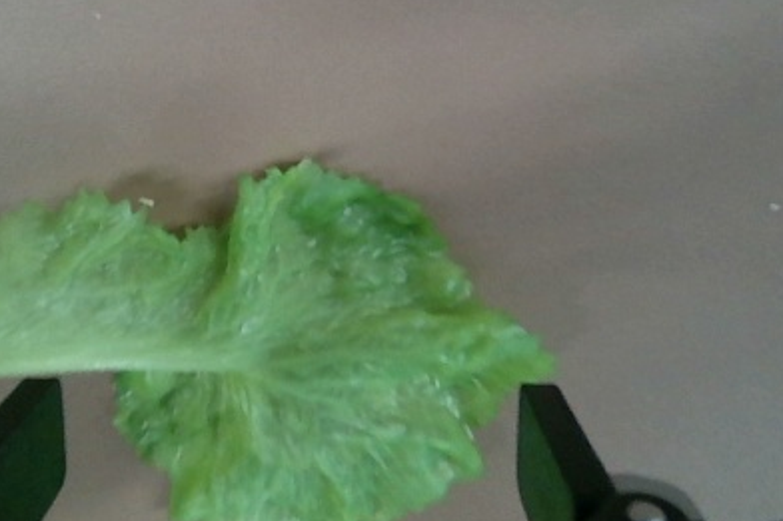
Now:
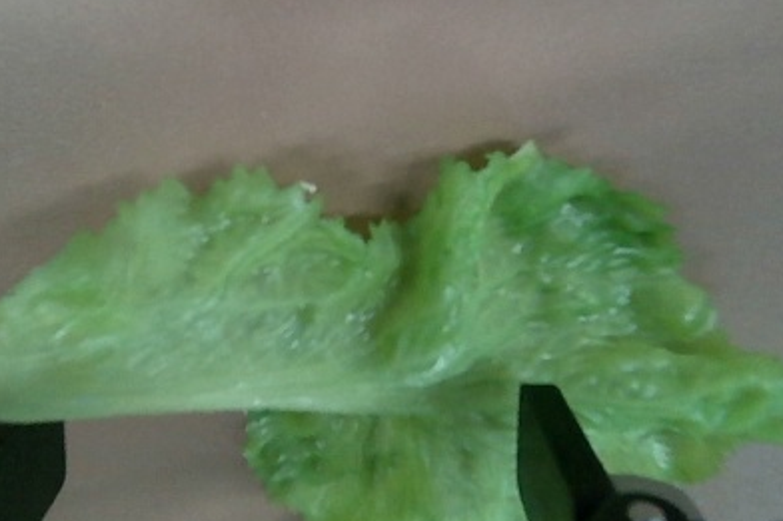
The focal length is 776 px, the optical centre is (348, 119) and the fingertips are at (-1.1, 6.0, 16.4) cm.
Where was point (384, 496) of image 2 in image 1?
[223, 445]
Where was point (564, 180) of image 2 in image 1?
[341, 187]
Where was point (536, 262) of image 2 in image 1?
[328, 253]
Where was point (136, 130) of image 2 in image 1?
[9, 166]
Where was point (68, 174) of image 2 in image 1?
out of view
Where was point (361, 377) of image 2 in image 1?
[184, 344]
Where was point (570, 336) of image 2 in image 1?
[358, 308]
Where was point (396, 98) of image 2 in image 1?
[209, 132]
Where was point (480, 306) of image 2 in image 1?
[279, 286]
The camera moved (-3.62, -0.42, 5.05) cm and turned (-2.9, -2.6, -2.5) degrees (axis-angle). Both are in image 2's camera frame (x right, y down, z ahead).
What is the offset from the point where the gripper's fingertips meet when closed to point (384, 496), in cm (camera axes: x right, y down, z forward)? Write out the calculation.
Same point in image 1: (223, 445)
Lens distortion: small
Corrected for the turn = (223, 445) rotated by (2.9, 2.6, 2.5) degrees = (248, 393)
Parallax in x = 248 - 384 = -136 px
Pixels from centre = 248 - 348 = -100 px
Depth = (focal length · move right - pixels from centre · move ahead) / parallax = (776 · (-3.62) - (-100) · 5.05) / (-136) = (-2809.12 - (-505)) / (-136) = -2304.12 / (-136) = 16.9 cm
Right of the camera = (x - centre x) · depth / focal length = (384 - 348) · 16.9 / 776 = 0.8 cm
Down from the camera = (y - centre y) · depth / focal length = (496 - 119) · 16.9 / 776 = 8.2 cm
Offset = (right, down, depth) - fingertips = (0.8, 8.2, 16.9) - (-1.1, 6.0, 16.4) = (1.9, 2.2, 0.5) cm
Would closing now pinch that exact spot? no
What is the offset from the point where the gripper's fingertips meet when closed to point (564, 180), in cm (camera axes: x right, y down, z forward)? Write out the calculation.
Same point in image 1: (341, 187)
Lens distortion: small
Corrected for the turn = (341, 187) rotated by (2.9, 2.6, 2.5) degrees = (374, 148)
Parallax in x = 374 - 564 = -190 px
Pixels from centre = 374 - 348 = 26 px
Depth = (focal length · move right - pixels from centre · move ahead) / parallax = (776 · (-3.62) - 26 · 5.05) / (-190) = (-2809.12 - 131.3) / (-190) = -2940.42 / (-190) = 15.5 cm
Right of the camera = (x - centre x) · depth / focal length = (564 - 348) · 15.5 / 776 = 4.3 cm
Down from the camera = (y - centre y) · depth / focal length = (180 - 119) · 15.5 / 776 = 1.2 cm
Offset = (right, down, depth) - fingertips = (4.3, 1.2, 15.5) - (-1.1, 6.0, 16.4) = (5.4, -4.8, -0.9) cm
Would closing now pinch that exact spot? no
